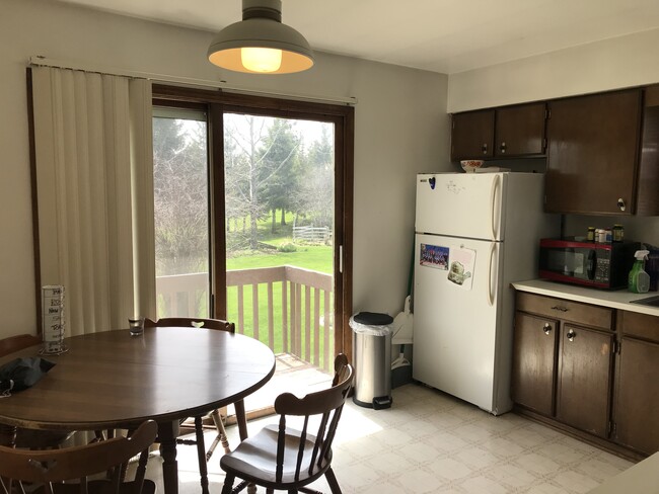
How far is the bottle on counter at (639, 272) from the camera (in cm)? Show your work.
Opposite edges: (639, 249), (639, 293)
Physical span ≈ 26.7 cm
Span in the image = 293 − 249 = 44 px
Focal length ≈ 510 px
Distance = focal length × physical span ÷ span in the image = 510 × 26.7 ÷ 44 = 309.5 cm
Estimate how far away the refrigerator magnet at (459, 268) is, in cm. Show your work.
Opposite edges: (463, 246), (459, 286)
Physical span ≈ 28.3 cm
Span in the image = √((463 − 459)² + (286 − 246)²) = 40 px
Distance = focal length × physical span ÷ span in the image = 510 × 28.3 ÷ 40 = 360.8 cm
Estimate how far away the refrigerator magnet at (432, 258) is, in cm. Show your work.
Opposite edges: (419, 256), (449, 256)
Physical span ≈ 22.5 cm
Span in the image = 449 − 419 = 30 px
Distance = focal length × physical span ÷ span in the image = 510 × 22.5 ÷ 30 = 382.5 cm
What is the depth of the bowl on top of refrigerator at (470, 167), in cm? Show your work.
Opposite edges: (460, 163), (483, 163)
Physical span ≈ 17.4 cm
Span in the image = 483 − 460 = 23 px
Distance = focal length × physical span ÷ span in the image = 510 × 17.4 ÷ 23 = 385.8 cm
